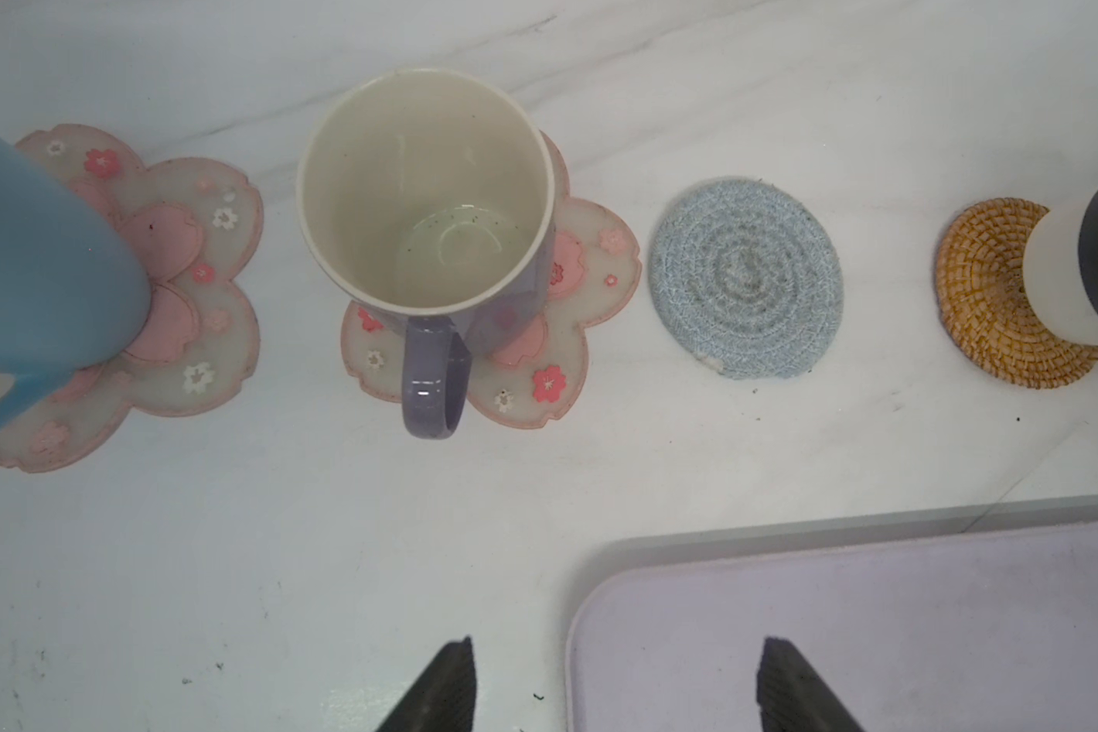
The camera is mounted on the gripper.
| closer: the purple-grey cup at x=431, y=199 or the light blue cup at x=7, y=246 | the light blue cup |
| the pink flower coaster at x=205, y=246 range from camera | 0.253m |
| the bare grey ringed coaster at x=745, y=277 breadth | 0.110m |
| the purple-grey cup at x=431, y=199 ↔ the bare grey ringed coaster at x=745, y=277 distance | 0.164m |
